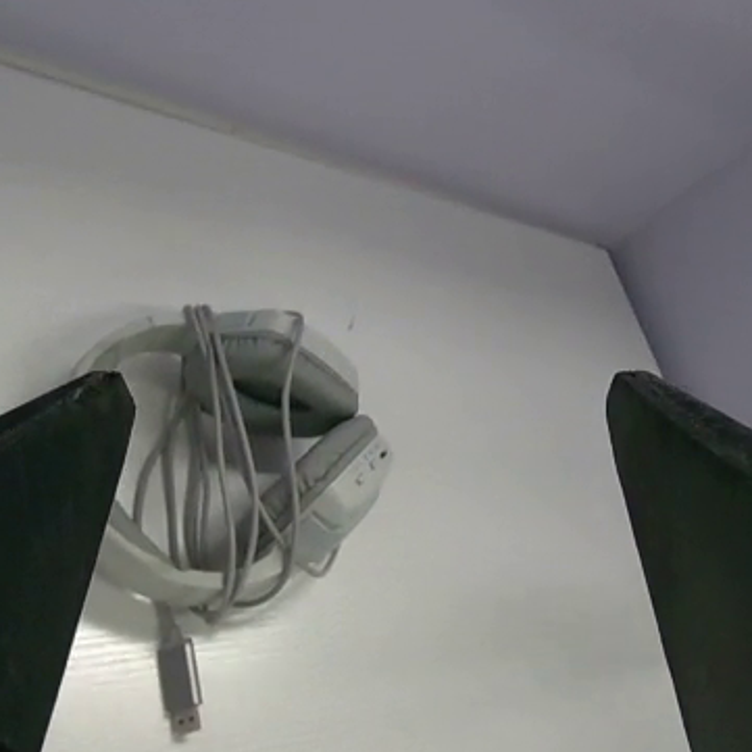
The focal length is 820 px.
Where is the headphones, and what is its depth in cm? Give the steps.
Location: (259, 373)
Endpoints: (221, 315), (255, 605)
Apparent size = √((255 - 221)² + (605 - 315)²) = 292 px
Actual size ≈ 17.4 cm
Distance = focal length × actual size / apparent size = 820 × 17.4 / 292 = 48.9 cm
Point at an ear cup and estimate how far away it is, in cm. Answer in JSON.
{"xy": [323, 400], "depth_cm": 51.9}
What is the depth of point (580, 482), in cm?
75.0
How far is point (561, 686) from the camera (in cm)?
60.2
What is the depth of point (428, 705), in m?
0.528
